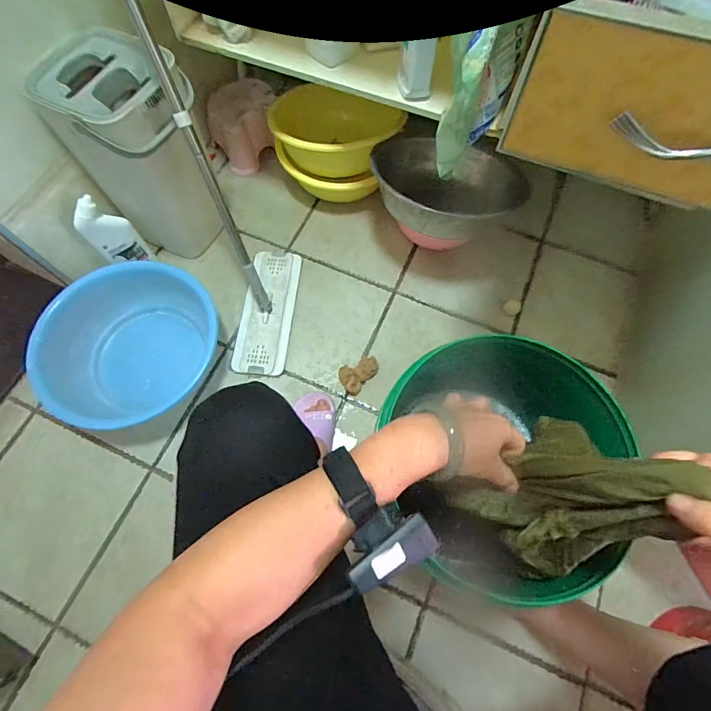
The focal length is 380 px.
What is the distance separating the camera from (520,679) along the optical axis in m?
0.658

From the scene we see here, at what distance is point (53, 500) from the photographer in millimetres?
770

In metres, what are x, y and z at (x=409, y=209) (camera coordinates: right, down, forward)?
(0.109, -0.295, 0.767)

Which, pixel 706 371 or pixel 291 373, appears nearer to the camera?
pixel 706 371

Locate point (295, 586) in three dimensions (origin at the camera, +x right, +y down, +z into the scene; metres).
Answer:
(-0.042, 0.162, 0.267)

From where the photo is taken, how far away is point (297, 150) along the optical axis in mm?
963

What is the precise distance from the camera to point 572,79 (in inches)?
14.31

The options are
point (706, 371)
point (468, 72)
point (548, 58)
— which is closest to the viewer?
point (548, 58)

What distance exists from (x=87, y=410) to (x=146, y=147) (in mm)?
566

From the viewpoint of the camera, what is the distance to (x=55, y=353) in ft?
2.578

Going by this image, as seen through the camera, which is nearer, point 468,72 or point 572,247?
point 468,72

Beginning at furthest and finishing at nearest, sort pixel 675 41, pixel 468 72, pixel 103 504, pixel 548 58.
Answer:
pixel 103 504 > pixel 468 72 > pixel 548 58 > pixel 675 41

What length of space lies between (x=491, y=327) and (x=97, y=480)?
3.014 feet

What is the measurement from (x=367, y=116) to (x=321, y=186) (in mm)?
230

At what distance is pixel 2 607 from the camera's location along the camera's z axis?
2.338 ft

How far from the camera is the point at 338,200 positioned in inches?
41.42

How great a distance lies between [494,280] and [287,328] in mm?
532

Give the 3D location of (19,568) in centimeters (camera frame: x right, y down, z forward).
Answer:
(-65.0, 41.1, 73.5)

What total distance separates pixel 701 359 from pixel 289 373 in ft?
2.506

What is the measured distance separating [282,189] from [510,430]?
0.973 metres

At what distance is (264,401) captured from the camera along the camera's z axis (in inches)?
15.49

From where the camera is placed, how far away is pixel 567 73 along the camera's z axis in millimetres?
360

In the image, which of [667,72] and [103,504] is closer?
[667,72]
